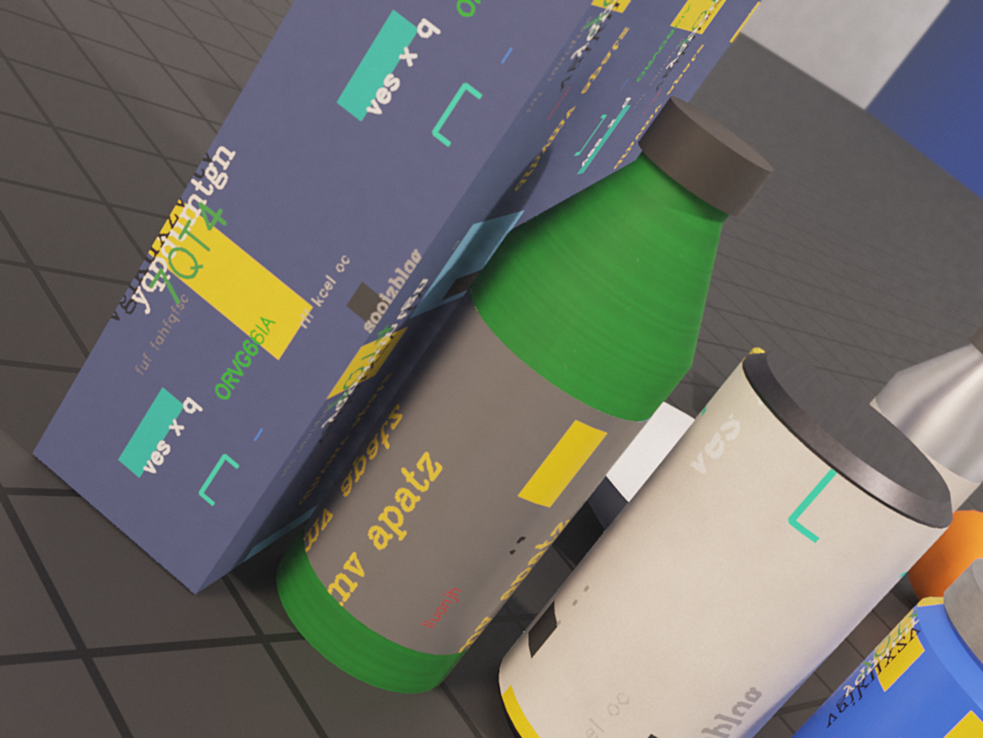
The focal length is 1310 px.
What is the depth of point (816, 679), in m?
0.506
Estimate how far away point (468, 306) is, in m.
0.319
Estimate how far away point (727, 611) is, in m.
0.321
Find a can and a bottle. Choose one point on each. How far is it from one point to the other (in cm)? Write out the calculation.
Can: pixel (730, 566), depth ≈ 31.9 cm
Bottle: pixel (518, 409), depth ≈ 30.7 cm
Difference across the image ≈ 6.5 cm
Depth difference = 31.9 - 30.7 = 1.2 cm
Total distance = sqrt(difference across the image^2 + depth difference^2) = sqrt(6.5^2 + 1.2^2) = 6.6 cm
